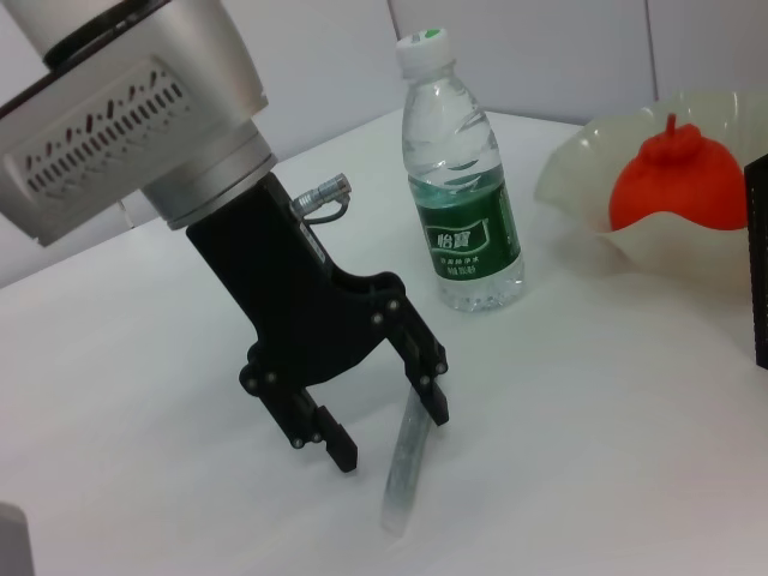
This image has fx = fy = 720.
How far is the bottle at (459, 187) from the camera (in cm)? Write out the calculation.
Physical size ≈ 17.7 cm
Edges: (421, 33), (490, 309)
Size in pixels = √((490 - 421)² + (309 - 33)²) = 284 px
Depth = focal length × physical size / size in pixels = 720 × 17.7 / 284 = 44.9 cm
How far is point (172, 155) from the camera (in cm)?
25.2
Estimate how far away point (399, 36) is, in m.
0.942
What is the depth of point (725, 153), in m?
0.468
